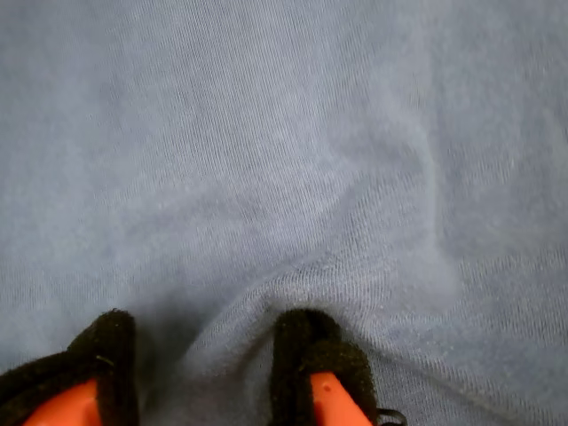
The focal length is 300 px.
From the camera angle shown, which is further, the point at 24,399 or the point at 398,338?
the point at 398,338

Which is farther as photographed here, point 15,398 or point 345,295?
point 345,295

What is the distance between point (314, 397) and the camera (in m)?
0.073

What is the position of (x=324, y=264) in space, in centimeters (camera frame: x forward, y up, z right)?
(9.7, -1.7, 2.1)

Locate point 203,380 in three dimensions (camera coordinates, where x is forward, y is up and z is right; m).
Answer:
(0.107, -0.060, -0.020)

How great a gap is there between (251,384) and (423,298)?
0.065 meters

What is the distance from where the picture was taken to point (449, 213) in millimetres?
94

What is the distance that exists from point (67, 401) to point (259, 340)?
5.7 centimetres

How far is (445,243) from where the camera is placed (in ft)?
0.308

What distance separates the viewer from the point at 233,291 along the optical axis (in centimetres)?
10.6

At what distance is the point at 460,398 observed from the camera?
8.8cm

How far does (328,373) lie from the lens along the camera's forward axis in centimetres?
8.0

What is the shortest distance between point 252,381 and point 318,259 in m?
0.050

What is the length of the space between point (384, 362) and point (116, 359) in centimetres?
7.7

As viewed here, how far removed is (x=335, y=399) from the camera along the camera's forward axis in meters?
0.073

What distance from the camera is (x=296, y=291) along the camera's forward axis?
0.327ft

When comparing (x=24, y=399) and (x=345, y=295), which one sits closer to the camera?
(x=24, y=399)

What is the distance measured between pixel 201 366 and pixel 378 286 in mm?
67

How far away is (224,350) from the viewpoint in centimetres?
10.5

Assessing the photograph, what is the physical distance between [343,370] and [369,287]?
0.026 metres

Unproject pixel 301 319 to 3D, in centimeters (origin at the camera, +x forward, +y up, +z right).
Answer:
(9.7, -3.4, 1.4)
